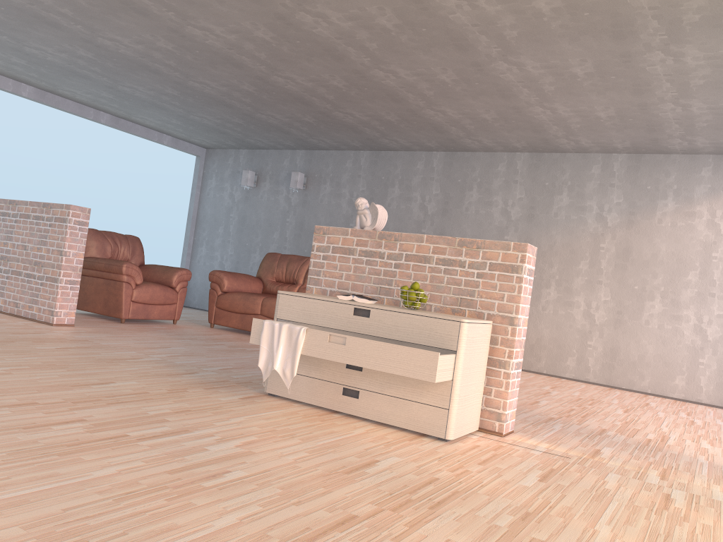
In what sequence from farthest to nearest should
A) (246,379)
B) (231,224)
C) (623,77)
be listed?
(231,224)
(623,77)
(246,379)

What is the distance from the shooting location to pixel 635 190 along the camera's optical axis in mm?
6570

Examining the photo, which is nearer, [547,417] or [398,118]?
[547,417]

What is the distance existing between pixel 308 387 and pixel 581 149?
4639 millimetres

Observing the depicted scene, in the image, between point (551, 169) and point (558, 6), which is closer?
point (558, 6)

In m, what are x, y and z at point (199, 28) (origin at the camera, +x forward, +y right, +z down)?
(4.75, -1.23, -1.84)

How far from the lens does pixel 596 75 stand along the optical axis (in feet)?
15.1

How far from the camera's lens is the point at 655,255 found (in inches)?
253

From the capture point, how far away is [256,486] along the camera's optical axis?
208cm

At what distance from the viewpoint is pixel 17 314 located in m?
5.64

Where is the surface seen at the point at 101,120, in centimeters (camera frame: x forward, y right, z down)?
(808, -336, -194)

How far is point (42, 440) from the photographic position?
225 centimetres

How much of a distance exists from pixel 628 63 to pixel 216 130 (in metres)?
5.49

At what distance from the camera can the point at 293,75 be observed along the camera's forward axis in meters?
5.55

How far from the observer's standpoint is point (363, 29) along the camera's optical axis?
4.35 metres

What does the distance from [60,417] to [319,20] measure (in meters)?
3.04

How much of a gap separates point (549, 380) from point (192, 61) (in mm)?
4643

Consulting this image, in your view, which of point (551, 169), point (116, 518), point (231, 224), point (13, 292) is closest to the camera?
point (116, 518)

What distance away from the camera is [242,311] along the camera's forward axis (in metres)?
6.80

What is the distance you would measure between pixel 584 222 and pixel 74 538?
6.23 metres

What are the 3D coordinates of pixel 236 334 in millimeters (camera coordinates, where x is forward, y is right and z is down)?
(6760, -1345, 682)

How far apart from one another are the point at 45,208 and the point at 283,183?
12.4ft
